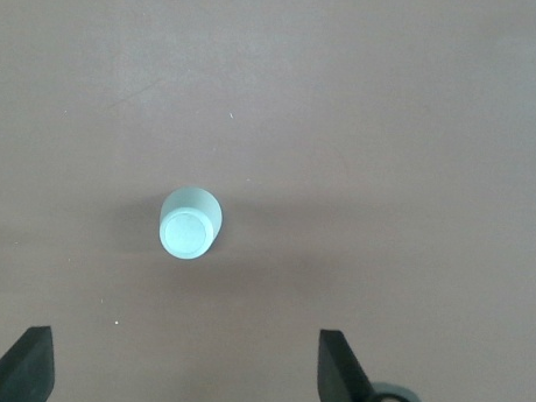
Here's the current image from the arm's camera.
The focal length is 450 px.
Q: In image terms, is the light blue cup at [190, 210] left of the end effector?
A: Yes.
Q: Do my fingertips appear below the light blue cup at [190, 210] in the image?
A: Yes.
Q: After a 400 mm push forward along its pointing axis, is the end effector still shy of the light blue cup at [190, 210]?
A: No.
